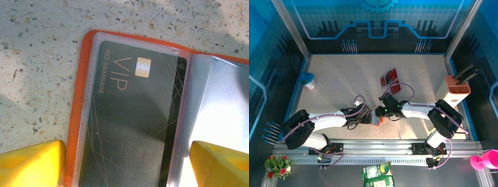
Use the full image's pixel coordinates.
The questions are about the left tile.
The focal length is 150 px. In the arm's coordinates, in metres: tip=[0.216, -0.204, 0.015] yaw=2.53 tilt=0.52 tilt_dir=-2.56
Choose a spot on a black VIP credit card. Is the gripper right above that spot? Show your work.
Black VIP credit card: pixel (132, 117)
Going straight down, the gripper lands at: (126, 148)
Gap right in the image ~ 0.002 m
Gap up in the image ~ 0.020 m
Image right, in the arm's axes = (cos(yaw), sin(yaw)) = (cos(2.53), sin(2.53)) = (-0.819, 0.574)
Image up, in the arm's axes = (-sin(yaw), cos(yaw)) = (-0.574, -0.819)
Move = gap right * image right + gap up * image up = 0.002 * (-0.819, 0.574) + 0.020 * (-0.574, -0.819) = (-0.013, -0.015) m
New position = tip + move = (0.216, -0.204) + (-0.013, -0.015) = (0.203, -0.219) m
Distance to move = sqrt((-0.013)**2 + (-0.015)**2) = 0.01985 m
Lined up (within 0.02 m)? 0.01985 < 0.02, so yes
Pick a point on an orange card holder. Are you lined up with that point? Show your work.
Orange card holder: pixel (74, 117)
Going straight down, the gripper lands at: (126, 148)
Gap right in the image ~ -0.031 m
Gap up in the image ~ 0.020 m
Image right, in the arm's axes = (cos(yaw), sin(yaw)) = (cos(2.53), sin(2.53)) = (-0.819, 0.574)
Image up, in the arm's axes = (-sin(yaw), cos(yaw)) = (-0.574, -0.819)
Move = gap right * image right + gap up * image up = -0.031 * (-0.819, 0.574) + 0.020 * (-0.574, -0.819) = (0.014, -0.034) m
New position = tip + move = (0.216, -0.204) + (0.014, -0.034) = (0.230, -0.238) m
Distance to move = sqrt(0.014**2 + (-0.034)**2) = 0.037 m
Lined up (within 0.02 m)? 0.037 >= 0.02, so no
